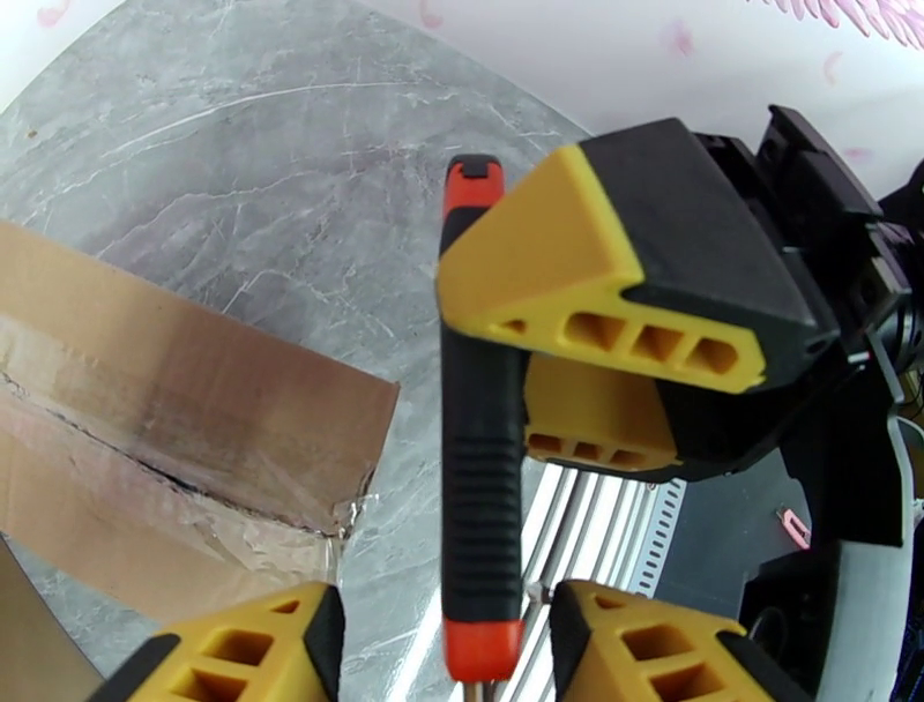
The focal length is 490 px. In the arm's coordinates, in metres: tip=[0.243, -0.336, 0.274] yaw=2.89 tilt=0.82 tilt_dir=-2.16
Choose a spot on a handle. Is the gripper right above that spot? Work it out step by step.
Handle: pixel (483, 371)
Where the gripper would land: (462, 599)
Offset right in the picture ≈ -0.001 m
Offset up in the picture ≈ 0.045 m
Picture right, in the arm's axes = (cos(yaw), sin(yaw)) = (cos(2.89), sin(2.89)) = (-0.969, 0.249)
Picture up, in the arm's axes = (-sin(yaw), cos(yaw)) = (-0.249, -0.969)
Move = offset right * picture right + offset up * picture up = -0.001 * (-0.969, 0.249) + 0.045 * (-0.249, -0.969) = (-0.010, -0.044) m
Goal = tip + move = (0.243, -0.336) + (-0.010, -0.044) = (0.233, -0.380) m
Distance to move = sqrt((-0.010)^2 + (-0.044)^2) = 0.045 m
Lined up (within 0.02 m)? 0.045 >= 0.02, so no
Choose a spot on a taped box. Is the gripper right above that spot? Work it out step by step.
Taped box: pixel (184, 452)
Where the gripper would land: (462, 599)
Offset right in the picture ≈ -0.074 m
Offset up in the picture ≈ 0.032 m
Picture right, in the arm's axes = (cos(yaw), sin(yaw)) = (cos(2.89), sin(2.89)) = (-0.969, 0.249)
Picture up, in the arm's axes = (-sin(yaw), cos(yaw)) = (-0.249, -0.969)
Move = offset right * picture right + offset up * picture up = -0.074 * (-0.969, 0.249) + 0.032 * (-0.249, -0.969) = (0.064, -0.049) m
Goal = tip + move = (0.243, -0.336) + (0.064, -0.049) = (0.307, -0.385) m
Distance to move = sqrt(0.064^2 + (-0.049)^2) = 0.081 m
Lined up (within 0.02 m)? 0.081 >= 0.02, so no
